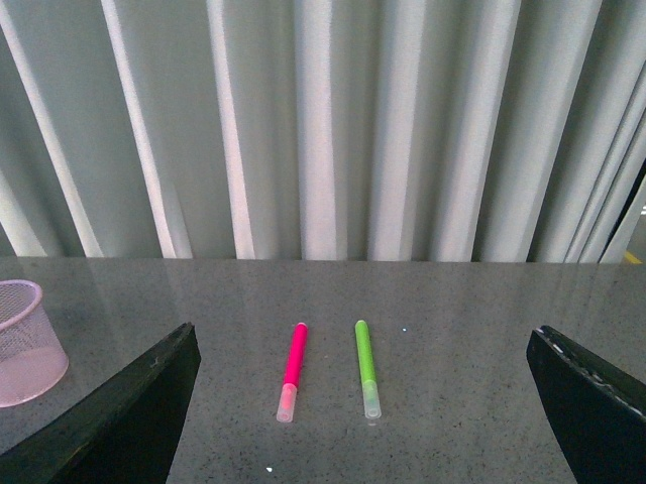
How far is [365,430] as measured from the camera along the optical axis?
15.00 inches

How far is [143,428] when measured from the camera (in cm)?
7.6

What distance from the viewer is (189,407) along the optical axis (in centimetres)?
40.4

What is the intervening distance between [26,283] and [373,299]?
0.411 metres

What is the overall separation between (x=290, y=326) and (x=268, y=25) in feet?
1.285

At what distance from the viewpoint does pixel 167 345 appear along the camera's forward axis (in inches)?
3.46

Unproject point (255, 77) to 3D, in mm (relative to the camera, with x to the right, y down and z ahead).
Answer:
(-91, -228, 537)

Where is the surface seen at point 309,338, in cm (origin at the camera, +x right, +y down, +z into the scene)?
(-1.7, 11.3, 49.6)

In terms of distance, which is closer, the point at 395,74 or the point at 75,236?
the point at 395,74

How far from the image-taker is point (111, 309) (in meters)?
0.553

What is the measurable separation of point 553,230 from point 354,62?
0.400 meters

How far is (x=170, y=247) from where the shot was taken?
660mm

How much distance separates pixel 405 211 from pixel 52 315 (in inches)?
20.42

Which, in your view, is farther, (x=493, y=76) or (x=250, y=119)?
(x=250, y=119)

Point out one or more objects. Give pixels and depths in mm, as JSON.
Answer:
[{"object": "green marker", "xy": [365, 364], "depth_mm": 441}, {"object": "pink cup", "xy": [25, 348], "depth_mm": 386}, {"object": "pink pen", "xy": [294, 364], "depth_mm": 440}]

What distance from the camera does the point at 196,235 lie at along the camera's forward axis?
0.674 m

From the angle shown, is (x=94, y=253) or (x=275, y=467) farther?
(x=94, y=253)

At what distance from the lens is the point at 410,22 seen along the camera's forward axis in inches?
18.92
